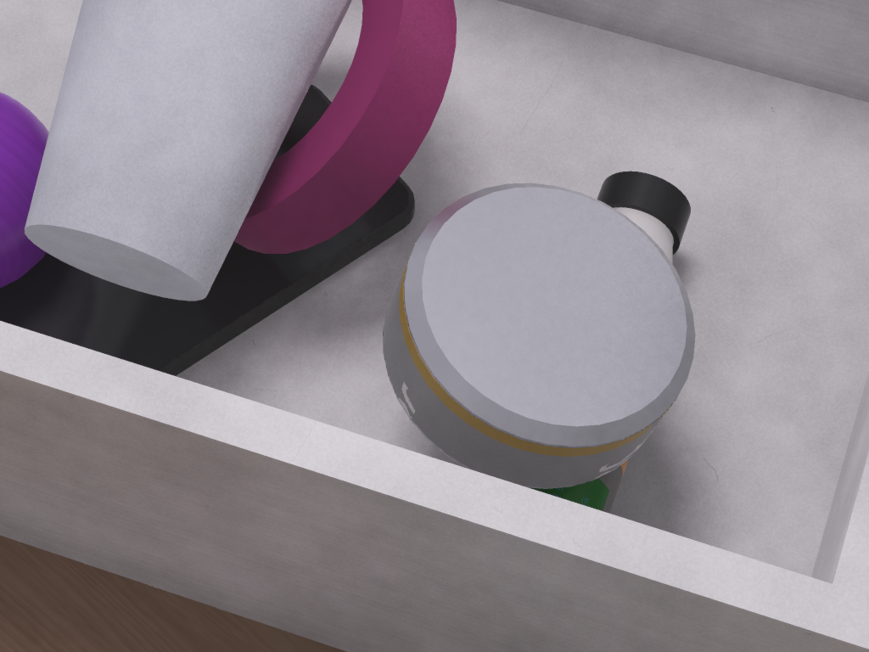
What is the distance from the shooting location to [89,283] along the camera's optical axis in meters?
0.66

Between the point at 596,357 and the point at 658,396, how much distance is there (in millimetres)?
20

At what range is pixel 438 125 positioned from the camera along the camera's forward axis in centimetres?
70.0

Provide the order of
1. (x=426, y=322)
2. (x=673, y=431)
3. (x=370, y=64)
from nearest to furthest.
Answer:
(x=426, y=322) → (x=370, y=64) → (x=673, y=431)

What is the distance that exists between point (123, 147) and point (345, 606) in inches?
5.64

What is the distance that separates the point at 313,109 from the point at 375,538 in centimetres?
21.2

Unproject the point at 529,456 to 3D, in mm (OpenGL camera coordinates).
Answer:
(26, -36, -556)

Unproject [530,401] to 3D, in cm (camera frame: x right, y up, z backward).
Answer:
(2.6, -2.0, -55.0)

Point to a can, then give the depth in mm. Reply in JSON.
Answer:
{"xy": [537, 335], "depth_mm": 561}

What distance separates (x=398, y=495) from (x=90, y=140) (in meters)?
0.15

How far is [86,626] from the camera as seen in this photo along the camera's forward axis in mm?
612

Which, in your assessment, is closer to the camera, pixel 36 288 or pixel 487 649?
pixel 487 649

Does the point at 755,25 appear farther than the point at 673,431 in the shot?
Yes

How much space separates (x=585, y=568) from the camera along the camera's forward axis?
498 mm

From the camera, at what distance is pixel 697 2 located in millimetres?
692

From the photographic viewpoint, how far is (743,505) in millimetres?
628

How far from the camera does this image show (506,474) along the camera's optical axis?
1.857 feet

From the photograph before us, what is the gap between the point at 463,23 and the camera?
0.72m
